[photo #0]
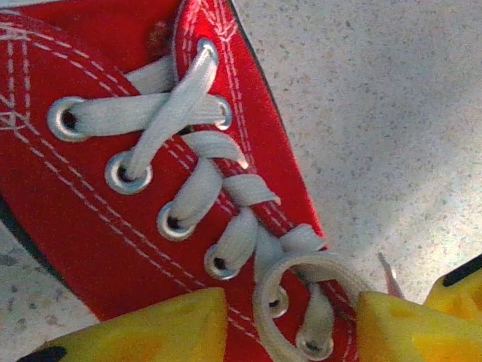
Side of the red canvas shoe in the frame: left.
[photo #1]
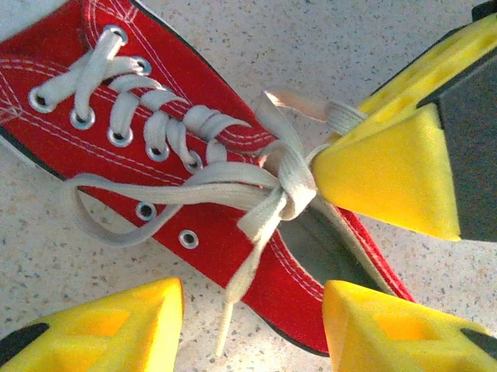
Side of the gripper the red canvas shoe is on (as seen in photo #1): left
